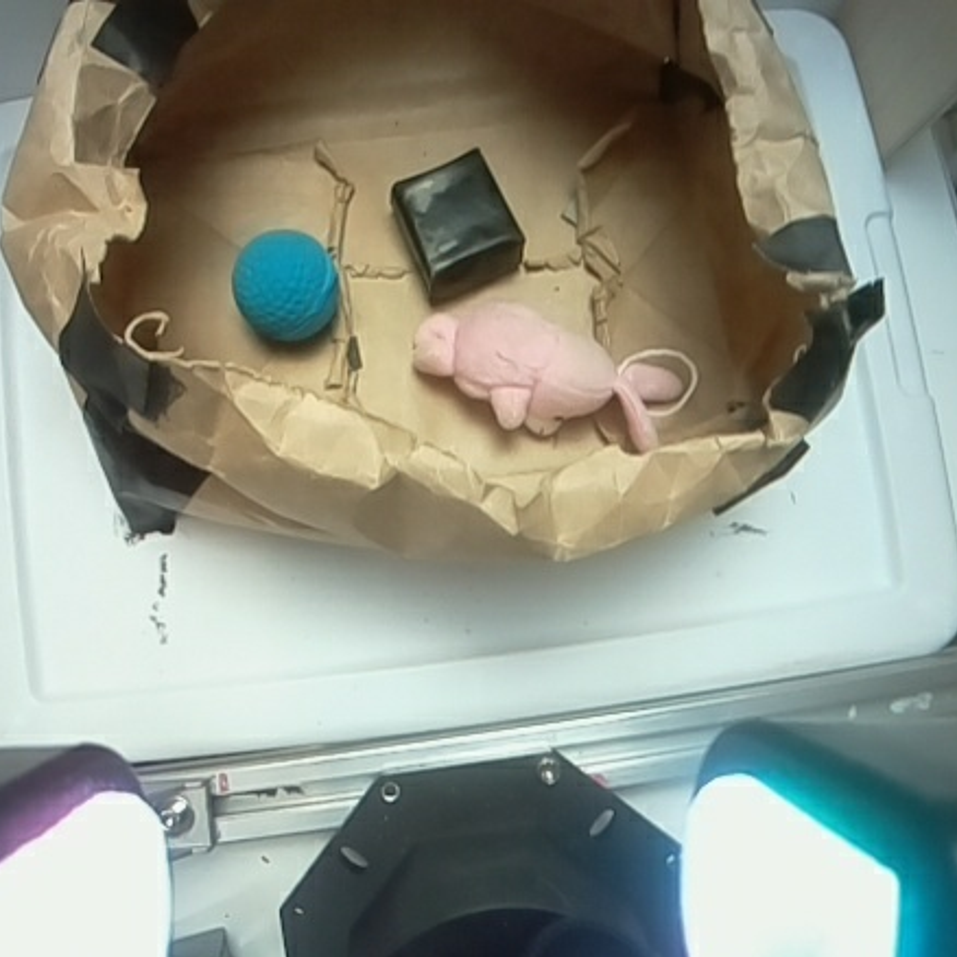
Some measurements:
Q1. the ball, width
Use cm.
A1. 4.2

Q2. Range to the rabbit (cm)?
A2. 28.7

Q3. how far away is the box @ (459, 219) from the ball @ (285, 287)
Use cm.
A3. 7.7

